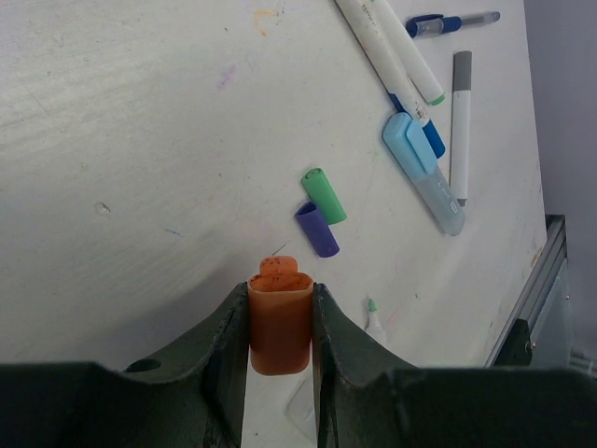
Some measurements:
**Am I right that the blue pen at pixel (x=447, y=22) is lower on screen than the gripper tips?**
No.

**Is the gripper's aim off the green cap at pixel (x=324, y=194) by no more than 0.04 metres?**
Yes.

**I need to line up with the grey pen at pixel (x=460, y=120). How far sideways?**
Relative to the jaws, the side-to-side position of the grey pen at pixel (x=460, y=120) is 0.134 metres right.

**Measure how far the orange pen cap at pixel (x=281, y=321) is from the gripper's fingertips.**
The separation between the fingertips and the orange pen cap at pixel (x=281, y=321) measures 0.023 metres.

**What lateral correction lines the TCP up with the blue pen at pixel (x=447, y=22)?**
With respect to the gripper tips, the lateral displacement of the blue pen at pixel (x=447, y=22) is 0.112 metres right.

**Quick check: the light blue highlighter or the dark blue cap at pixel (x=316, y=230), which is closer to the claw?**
Of the light blue highlighter and the dark blue cap at pixel (x=316, y=230), the fingers are closer to the dark blue cap.

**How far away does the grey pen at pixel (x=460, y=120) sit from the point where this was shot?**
The distance between the lens and the grey pen at pixel (x=460, y=120) is 0.289 metres.

